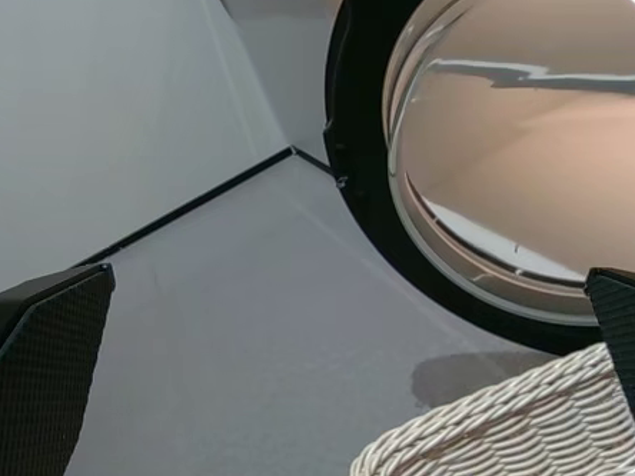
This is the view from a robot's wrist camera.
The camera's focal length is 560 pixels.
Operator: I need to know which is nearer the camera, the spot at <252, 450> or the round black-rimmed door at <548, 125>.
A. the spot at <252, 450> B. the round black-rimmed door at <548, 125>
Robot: B.
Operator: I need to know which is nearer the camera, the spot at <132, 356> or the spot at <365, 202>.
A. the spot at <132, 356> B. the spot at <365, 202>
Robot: B.
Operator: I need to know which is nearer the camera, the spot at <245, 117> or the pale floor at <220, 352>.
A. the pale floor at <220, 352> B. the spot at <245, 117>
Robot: A.
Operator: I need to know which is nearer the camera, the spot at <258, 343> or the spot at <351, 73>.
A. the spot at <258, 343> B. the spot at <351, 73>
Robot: B.
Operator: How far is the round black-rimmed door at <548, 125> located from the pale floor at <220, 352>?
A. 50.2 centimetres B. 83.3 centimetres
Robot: B.
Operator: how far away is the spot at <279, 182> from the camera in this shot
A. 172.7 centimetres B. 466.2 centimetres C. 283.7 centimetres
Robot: A.
